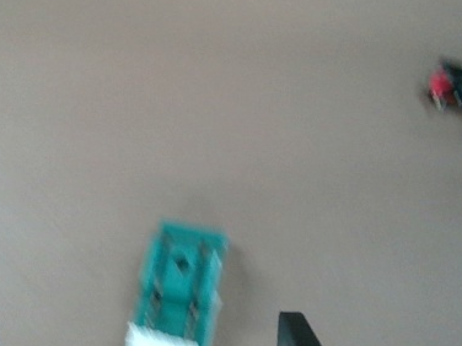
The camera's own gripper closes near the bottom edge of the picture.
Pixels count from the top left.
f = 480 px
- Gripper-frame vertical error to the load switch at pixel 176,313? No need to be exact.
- 3 centimetres down
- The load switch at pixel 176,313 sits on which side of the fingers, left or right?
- right
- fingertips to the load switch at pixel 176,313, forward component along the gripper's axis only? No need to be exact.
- 10 centimetres
